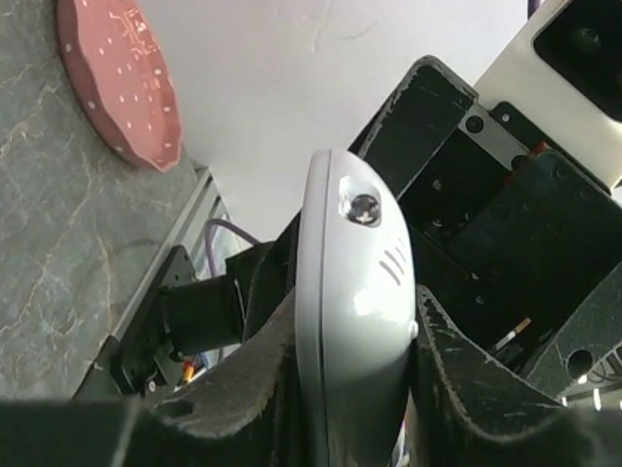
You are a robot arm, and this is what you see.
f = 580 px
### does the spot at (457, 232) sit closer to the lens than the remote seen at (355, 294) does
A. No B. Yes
A

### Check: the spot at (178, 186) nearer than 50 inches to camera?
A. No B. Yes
B

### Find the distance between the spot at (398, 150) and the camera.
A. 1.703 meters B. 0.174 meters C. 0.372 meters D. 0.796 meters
B

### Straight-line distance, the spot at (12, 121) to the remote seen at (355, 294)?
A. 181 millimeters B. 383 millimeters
B

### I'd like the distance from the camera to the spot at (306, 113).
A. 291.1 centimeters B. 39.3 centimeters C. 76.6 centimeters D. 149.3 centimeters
C

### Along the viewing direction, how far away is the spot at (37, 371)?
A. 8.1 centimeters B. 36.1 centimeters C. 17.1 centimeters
B

